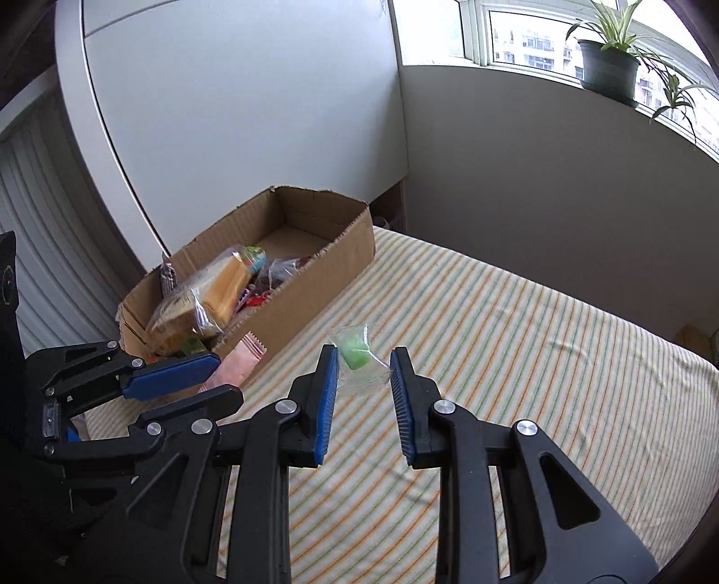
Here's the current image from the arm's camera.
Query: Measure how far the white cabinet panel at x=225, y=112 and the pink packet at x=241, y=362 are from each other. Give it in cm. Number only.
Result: 35.0
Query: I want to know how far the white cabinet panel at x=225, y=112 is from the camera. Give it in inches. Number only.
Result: 11.7
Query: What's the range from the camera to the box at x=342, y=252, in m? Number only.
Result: 0.236
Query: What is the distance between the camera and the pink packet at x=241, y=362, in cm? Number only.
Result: 12.8
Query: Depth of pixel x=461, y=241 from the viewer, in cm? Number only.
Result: 75.5
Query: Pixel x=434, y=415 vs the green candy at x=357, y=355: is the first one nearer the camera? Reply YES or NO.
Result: YES
